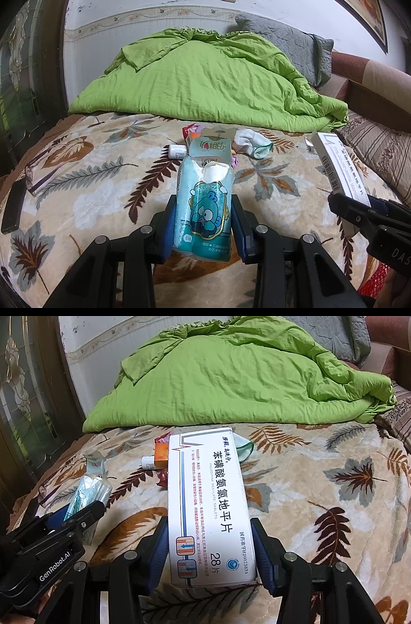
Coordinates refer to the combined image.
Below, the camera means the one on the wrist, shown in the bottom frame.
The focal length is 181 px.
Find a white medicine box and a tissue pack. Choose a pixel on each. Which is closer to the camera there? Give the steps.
White medicine box: at (208, 506), depth ≈ 10.8 cm
Tissue pack: at (90, 490), depth ≈ 16.4 cm
Depths: 10.8 < 16.4
Answer: white medicine box
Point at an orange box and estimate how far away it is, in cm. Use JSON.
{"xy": [161, 452], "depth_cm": 34.9}
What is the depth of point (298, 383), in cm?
51.1
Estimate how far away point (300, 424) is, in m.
0.46
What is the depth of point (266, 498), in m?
0.27
